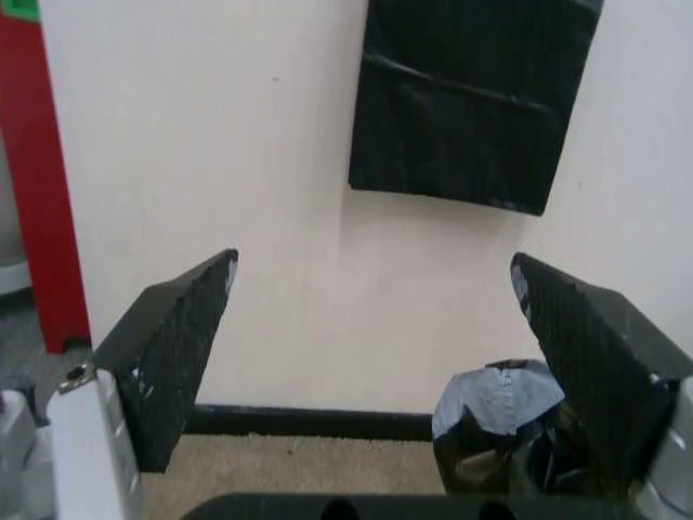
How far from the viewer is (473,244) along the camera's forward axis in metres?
0.593

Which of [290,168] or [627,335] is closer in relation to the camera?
[627,335]

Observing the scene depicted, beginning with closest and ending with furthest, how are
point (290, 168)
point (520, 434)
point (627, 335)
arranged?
1. point (627, 335)
2. point (520, 434)
3. point (290, 168)

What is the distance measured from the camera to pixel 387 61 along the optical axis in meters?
0.436

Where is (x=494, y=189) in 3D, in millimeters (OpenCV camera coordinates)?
(225, -82, 522)

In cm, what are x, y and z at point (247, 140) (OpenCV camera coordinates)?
(-13.6, -12.8, 49.2)

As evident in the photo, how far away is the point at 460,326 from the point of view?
65.4 centimetres

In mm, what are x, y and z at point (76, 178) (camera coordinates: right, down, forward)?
(-375, -88, 487)

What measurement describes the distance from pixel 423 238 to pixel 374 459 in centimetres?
35.1

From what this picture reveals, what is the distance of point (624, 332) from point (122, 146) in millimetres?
556

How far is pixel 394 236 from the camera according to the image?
0.573 metres

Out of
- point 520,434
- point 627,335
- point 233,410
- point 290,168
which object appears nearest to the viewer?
point 627,335

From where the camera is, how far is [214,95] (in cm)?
46.6

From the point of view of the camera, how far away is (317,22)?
0.446 m

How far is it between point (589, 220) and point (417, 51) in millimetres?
392

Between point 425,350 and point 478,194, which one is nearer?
point 478,194

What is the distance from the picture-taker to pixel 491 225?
58.4 centimetres

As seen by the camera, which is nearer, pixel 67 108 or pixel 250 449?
pixel 67 108

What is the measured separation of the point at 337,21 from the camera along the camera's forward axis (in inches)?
17.67

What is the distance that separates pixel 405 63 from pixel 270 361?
43.4 centimetres

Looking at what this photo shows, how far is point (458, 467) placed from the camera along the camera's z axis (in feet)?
1.400

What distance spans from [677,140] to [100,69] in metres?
0.853

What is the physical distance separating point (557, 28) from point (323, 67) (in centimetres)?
31.2
